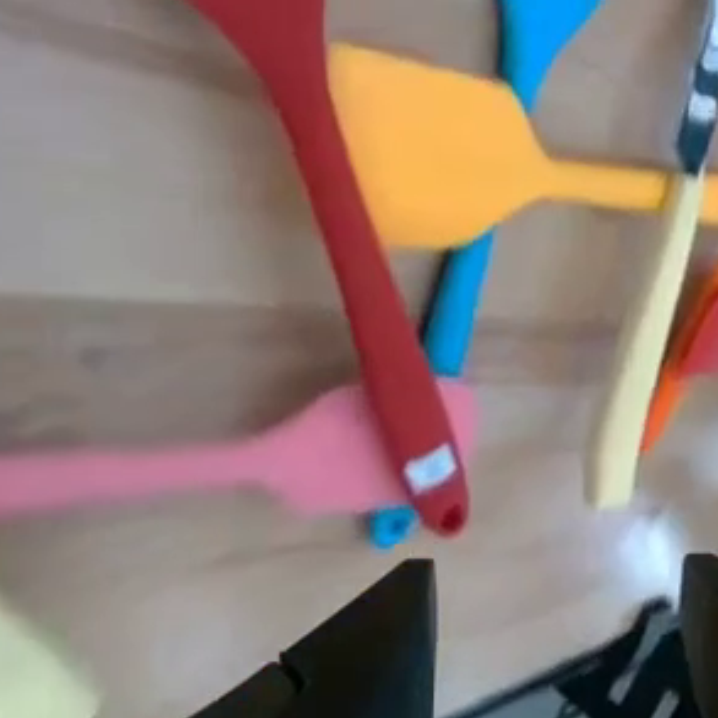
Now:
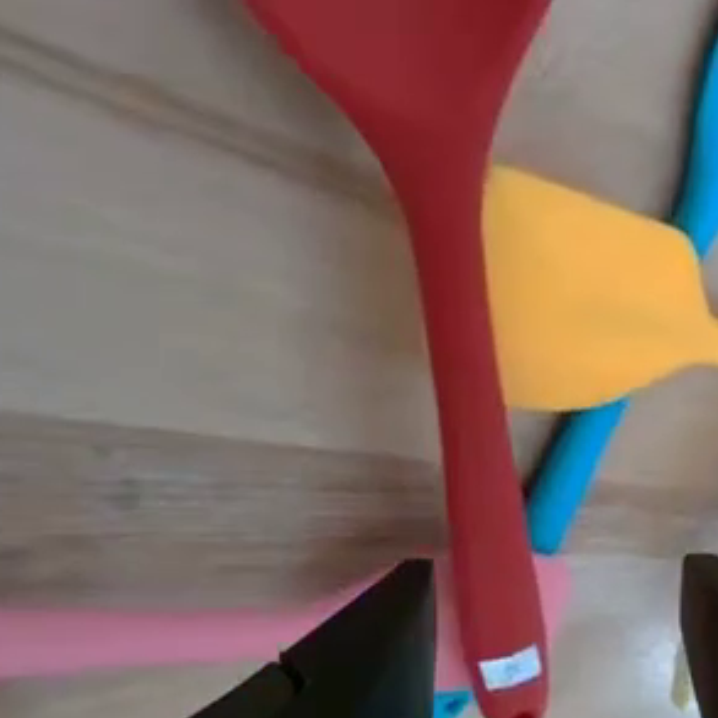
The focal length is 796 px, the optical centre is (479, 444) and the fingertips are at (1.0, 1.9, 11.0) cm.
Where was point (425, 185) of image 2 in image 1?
[285, 78]
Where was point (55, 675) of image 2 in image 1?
[69, 506]
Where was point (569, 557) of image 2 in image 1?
[472, 387]
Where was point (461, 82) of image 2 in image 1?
out of view
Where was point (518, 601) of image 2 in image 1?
[431, 425]
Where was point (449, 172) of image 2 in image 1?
[302, 66]
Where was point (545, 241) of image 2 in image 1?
[389, 104]
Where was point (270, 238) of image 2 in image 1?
[165, 130]
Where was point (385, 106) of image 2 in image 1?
[242, 13]
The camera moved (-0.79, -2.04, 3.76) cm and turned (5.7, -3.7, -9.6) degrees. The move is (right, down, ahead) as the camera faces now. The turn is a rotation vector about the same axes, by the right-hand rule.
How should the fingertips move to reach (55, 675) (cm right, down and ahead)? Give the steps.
Match in image 1: (69, 506)
Lens distortion: small
With the camera's turn undone = (69, 506) rotated by (-5.7, 3.7, 9.6) degrees = (118, 519)
Shift in y = 519 - 675 = -156 px
Pixels from centre = 519 - 444 = 75 px
Depth = (focal length * move down - pixels from centre * move ahead) / shift = (796 * (-2.04) - 75 * 3.76) / (-156) = (-1623.84 - 282) / (-156) = -1905.84 / (-156) = 12.2 cm
Right of the camera = (x - centre x) * depth / focal length = (55 - 479) * 12.2 / 796 = -6.5 cm
Down from the camera = (y - centre y) * depth / focal length = (675 - 444) * 12.2 / 796 = 3.5 cm
Offset = (right, down, depth) - fingertips = (-6.5, 3.5, 12.2) - (1.0, 1.9, 11.0) = (-7.5, 1.6, 1.2) cm
Between the fingers? no
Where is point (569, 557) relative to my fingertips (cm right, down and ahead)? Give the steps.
Match in image 1: (472, 387)
Lens distortion: small
With the camera's turn undone = (472, 387) rotated by (-5.7, 3.7, 9.6) degrees = (526, 470)
Shift in y = 470 - 557 = -87 px
Pixels from centre = 470 - 444 = 26 px
Depth = (focal length * move down - pixels from centre * move ahead) / shift = (796 * (-2.04) - 26 * 3.76) / (-87) = (-1623.84 - 97.76) / (-87) = -1721.6 / (-87) = 19.8 cm
Right of the camera = (x - centre x) * depth / focal length = (569 - 479) * 19.8 / 796 = 2.2 cm
Down from the camera = (y - centre y) * depth / focal length = (557 - 444) * 19.8 / 796 = 2.8 cm
Offset = (right, down, depth) - fingertips = (2.2, 2.8, 19.8) - (1.0, 1.9, 11.0) = (1.2, 0.9, 8.8) cm
Between the fingers? no
